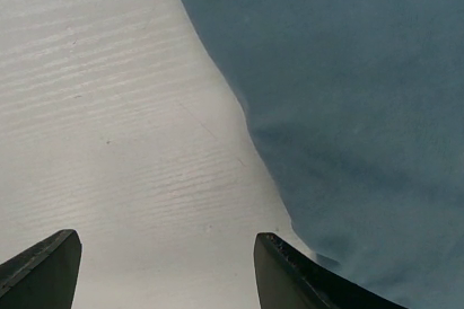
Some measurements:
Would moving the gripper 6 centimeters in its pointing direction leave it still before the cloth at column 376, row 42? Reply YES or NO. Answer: YES.
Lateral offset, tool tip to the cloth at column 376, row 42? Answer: Taken left-right from the claw, the cloth at column 376, row 42 is located 9.3 centimeters to the right.
